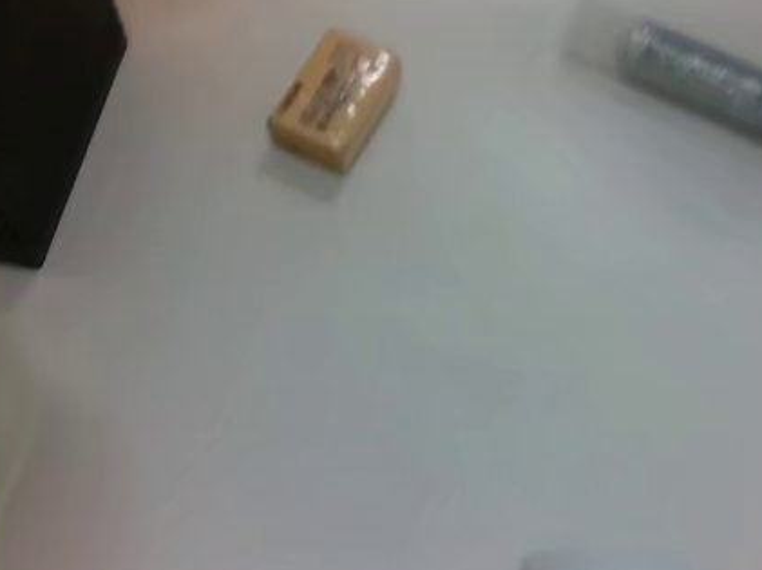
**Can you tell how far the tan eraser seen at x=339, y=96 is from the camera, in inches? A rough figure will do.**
11 inches

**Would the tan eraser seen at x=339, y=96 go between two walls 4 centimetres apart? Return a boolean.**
true

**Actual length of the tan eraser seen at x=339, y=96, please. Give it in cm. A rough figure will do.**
3 centimetres

